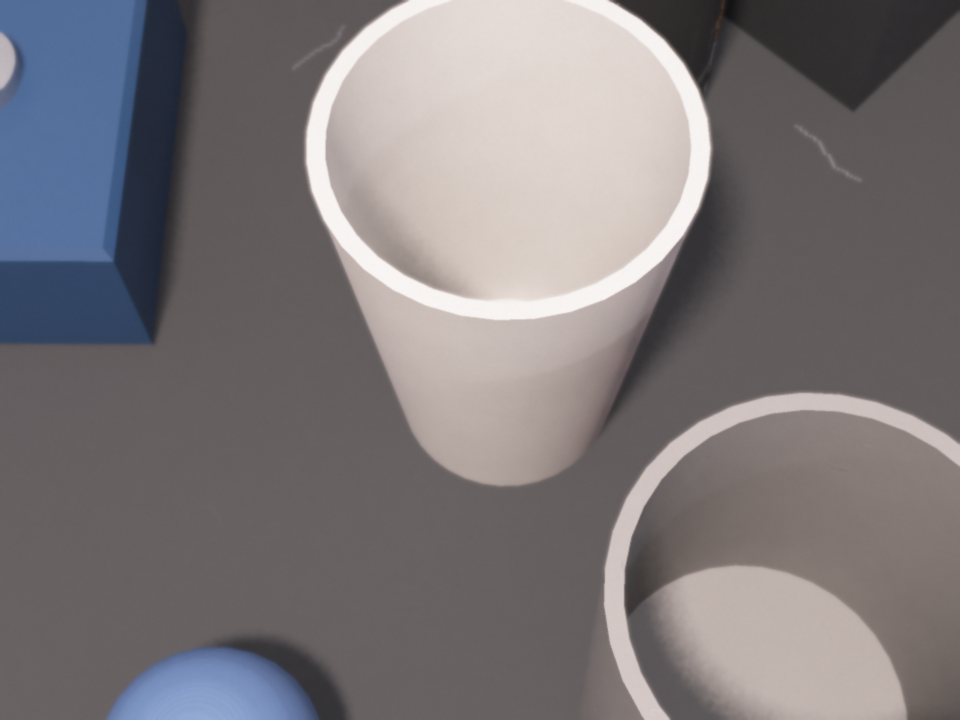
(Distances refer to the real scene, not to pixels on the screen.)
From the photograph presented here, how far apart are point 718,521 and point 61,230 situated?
0.473ft

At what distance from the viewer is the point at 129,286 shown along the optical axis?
0.328 meters

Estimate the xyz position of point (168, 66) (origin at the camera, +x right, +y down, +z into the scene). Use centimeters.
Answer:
(-7.4, -6.9, 36.5)

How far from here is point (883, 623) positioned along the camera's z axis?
1.017 feet

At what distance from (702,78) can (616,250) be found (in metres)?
0.070

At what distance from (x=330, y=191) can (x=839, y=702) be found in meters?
0.149

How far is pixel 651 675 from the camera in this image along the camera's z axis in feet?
1.031

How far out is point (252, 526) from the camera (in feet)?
1.093

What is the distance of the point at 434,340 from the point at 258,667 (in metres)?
0.074

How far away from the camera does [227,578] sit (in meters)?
0.328

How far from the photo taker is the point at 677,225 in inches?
9.78

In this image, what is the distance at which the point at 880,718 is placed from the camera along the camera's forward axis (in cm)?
31.0

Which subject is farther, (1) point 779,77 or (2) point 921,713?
(1) point 779,77

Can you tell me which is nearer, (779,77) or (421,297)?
(421,297)

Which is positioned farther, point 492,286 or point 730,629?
point 492,286

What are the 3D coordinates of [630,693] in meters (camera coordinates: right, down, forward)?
(0.022, 0.050, 0.230)

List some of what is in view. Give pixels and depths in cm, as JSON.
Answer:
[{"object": "cup", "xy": [507, 210], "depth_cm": 32.3}]

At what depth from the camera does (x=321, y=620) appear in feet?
1.064
